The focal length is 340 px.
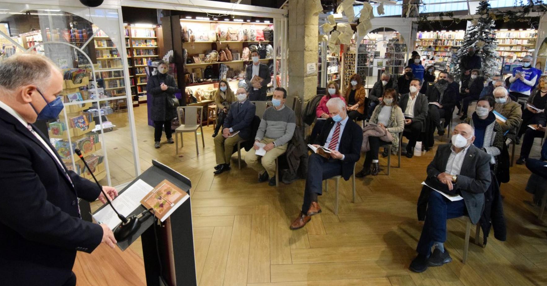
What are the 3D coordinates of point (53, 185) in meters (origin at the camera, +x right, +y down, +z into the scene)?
(-0.98, 0.19, 1.55)

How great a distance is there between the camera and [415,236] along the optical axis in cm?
355

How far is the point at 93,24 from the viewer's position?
3.89 meters

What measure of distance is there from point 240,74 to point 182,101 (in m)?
1.79

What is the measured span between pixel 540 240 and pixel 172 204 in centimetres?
368

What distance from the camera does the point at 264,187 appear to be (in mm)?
4759

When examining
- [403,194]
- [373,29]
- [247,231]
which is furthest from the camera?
[373,29]

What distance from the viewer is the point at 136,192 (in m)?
1.95

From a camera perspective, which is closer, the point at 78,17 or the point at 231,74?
the point at 78,17

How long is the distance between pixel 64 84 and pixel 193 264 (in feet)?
9.28

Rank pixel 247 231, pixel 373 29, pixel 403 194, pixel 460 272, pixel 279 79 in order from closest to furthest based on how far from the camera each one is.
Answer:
1. pixel 460 272
2. pixel 247 231
3. pixel 403 194
4. pixel 279 79
5. pixel 373 29

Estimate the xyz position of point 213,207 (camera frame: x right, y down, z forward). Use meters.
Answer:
(-0.73, 0.78, 4.19)

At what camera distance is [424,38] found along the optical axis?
1451 cm

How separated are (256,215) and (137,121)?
5835 mm

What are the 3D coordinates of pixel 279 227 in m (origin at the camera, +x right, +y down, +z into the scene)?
(0.07, 0.92, 3.76)

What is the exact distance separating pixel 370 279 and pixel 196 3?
4228 millimetres

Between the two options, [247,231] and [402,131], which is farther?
[402,131]

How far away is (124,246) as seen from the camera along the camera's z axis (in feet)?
5.49

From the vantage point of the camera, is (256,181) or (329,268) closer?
(329,268)

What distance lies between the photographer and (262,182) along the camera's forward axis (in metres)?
4.93

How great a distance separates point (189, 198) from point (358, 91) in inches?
210

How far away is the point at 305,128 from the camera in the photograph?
678 centimetres

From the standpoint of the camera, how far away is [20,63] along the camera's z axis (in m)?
1.46
